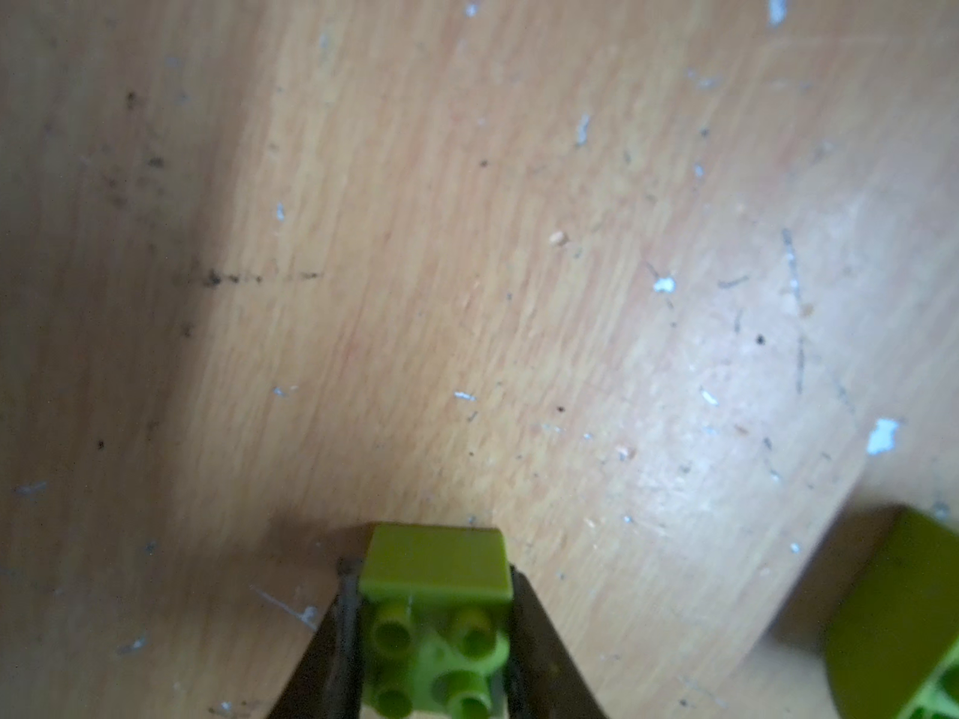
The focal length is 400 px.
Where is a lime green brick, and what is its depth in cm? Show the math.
Pixel: (435, 564)
Edge pixels: (361, 621), (506, 621)
Apparent span = 506 - 361 = 145 px
True span ~ 2.9 cm
Depth = focal length * true span / apparent span = 400 * 2.9 / 145 = 8.0 cm
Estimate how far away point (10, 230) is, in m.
0.090
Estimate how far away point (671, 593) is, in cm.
9.8
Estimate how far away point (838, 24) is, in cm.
7.1
